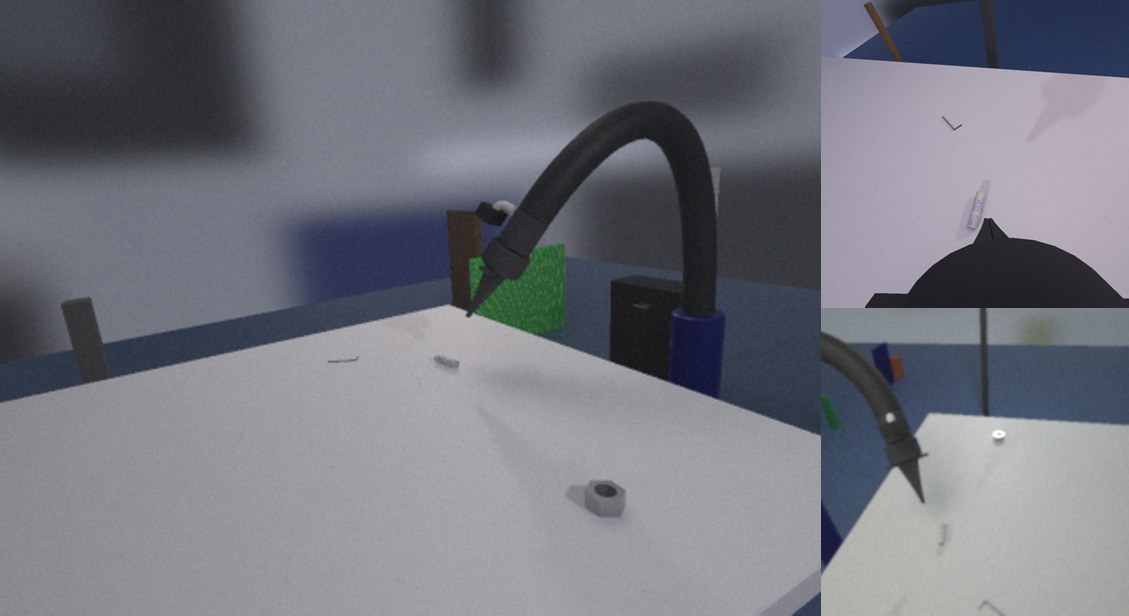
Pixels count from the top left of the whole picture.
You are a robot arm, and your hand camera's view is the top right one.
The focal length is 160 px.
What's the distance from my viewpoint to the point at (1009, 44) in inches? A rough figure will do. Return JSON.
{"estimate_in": 93}
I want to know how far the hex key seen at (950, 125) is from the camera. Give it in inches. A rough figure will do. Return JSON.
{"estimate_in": 14}
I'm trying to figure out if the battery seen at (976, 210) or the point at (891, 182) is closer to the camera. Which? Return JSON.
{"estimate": "battery seen at (976, 210)"}
